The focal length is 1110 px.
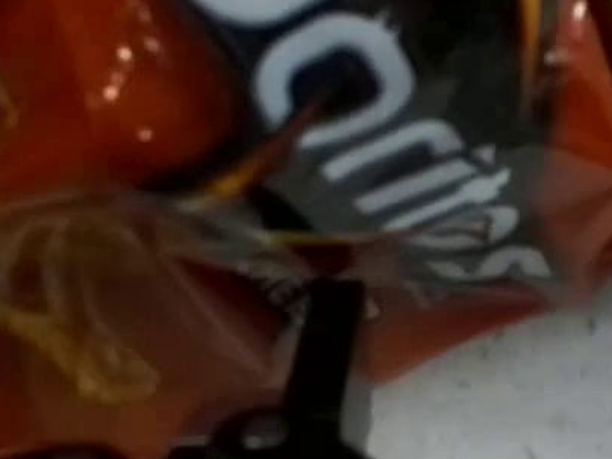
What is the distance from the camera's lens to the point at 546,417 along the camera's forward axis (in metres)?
0.193

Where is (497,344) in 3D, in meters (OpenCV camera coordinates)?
(0.033, 0.020, 0.190)

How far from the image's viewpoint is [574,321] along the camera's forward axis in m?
0.188

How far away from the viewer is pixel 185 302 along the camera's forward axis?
6.05 inches

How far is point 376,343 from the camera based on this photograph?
0.165 metres

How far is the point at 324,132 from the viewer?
12.3cm

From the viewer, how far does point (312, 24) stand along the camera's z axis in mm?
116

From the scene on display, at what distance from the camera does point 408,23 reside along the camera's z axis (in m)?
0.117

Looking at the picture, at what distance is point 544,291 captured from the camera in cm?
15.5

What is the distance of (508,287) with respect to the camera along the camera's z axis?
0.154 metres
